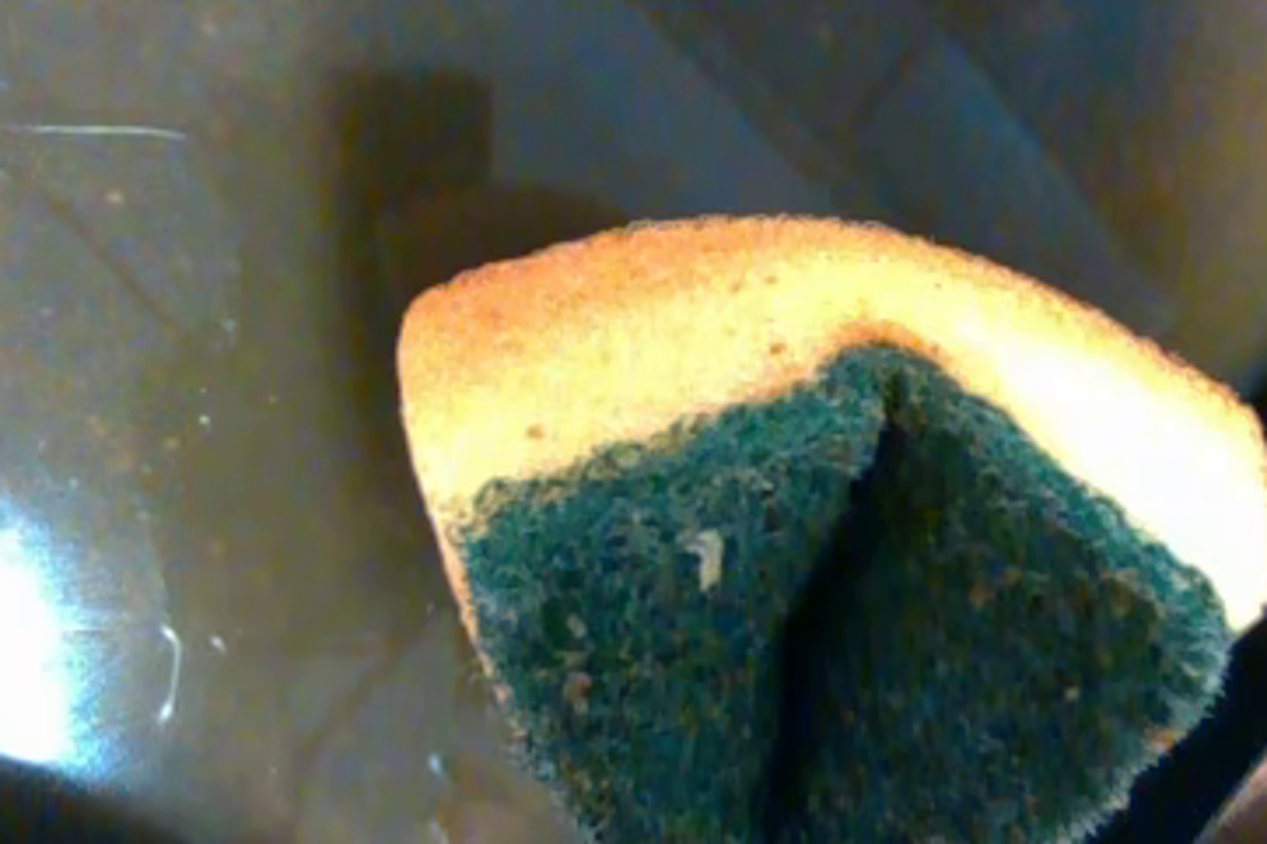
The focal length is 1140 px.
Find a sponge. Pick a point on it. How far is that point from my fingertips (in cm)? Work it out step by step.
Where the fingertips would meet: at (743, 821), depth ≈ 9.5 cm
Sponge: at (852, 506), depth ≈ 6.7 cm
Ahead = object depth - fingertip depth = 6.7 - 9.5 = -2.8 cm
Right of the fingertips ≈ 0.7 cm
Down from the fingertips ≈ -2.9 cm
Straight-line distance = sqrt(ahead^2 + right^2 + down^2) = sqrt((-2.8)^2 + 0.7^2 + (-2.9)^2) = 4.1 cm
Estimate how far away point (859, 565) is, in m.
0.067
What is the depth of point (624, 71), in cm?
14.0
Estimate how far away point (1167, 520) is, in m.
0.061
